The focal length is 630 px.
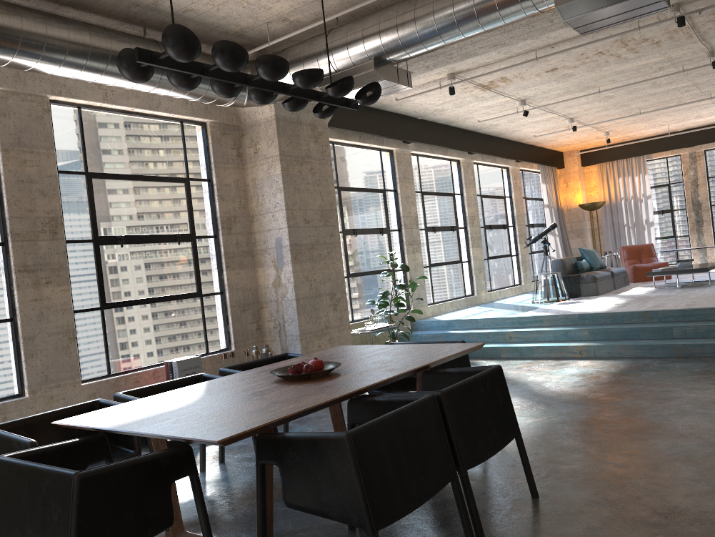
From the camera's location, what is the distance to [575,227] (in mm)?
15619

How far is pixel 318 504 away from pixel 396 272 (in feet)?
24.0

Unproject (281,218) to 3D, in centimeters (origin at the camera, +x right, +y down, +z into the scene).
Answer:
(-85, -56, 704)

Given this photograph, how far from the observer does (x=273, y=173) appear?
7.07m

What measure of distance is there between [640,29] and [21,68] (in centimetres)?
599

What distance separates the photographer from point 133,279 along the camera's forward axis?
6.13m

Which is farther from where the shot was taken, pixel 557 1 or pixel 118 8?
pixel 118 8

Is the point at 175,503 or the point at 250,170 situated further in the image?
the point at 250,170

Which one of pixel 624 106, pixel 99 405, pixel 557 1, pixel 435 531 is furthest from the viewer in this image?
pixel 624 106

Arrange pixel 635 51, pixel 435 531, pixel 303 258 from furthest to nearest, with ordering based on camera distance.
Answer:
pixel 635 51 → pixel 303 258 → pixel 435 531

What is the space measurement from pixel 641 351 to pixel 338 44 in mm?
4726

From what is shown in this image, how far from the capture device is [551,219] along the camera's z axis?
14.7 m

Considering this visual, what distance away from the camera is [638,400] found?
5345 millimetres

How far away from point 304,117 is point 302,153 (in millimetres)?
433

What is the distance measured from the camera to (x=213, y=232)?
22.9 feet

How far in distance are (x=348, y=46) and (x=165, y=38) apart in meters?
2.95

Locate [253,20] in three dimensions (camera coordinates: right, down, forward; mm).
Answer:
(-976, -2334, 5974)

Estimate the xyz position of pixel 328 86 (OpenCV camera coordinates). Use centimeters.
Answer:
(-19, -119, 416)

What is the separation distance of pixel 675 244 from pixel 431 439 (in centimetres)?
1397

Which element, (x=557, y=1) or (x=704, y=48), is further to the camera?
(x=704, y=48)

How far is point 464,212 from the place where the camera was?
11.7 metres

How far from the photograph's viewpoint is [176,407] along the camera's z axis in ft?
10.8

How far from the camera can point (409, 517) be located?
342 centimetres
